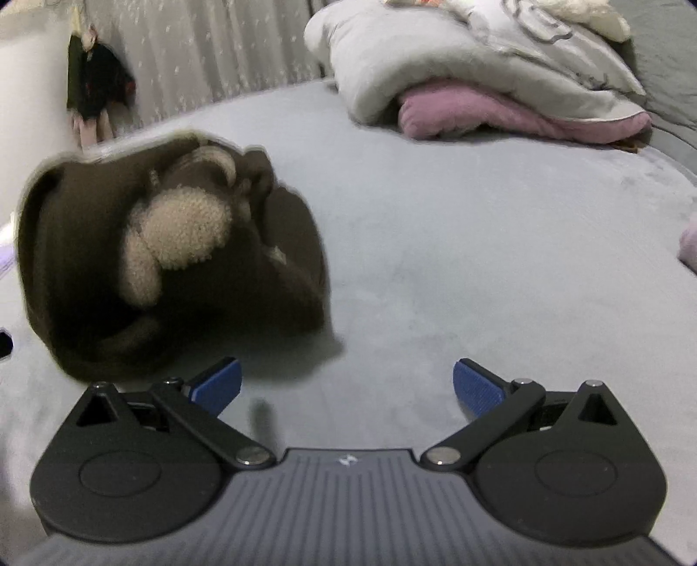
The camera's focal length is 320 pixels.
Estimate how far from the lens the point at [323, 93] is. 86.7 cm.
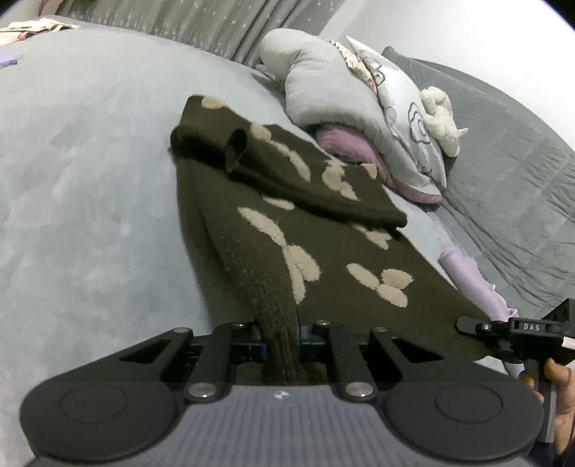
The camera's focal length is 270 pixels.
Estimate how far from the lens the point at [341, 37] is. 192.4 cm.
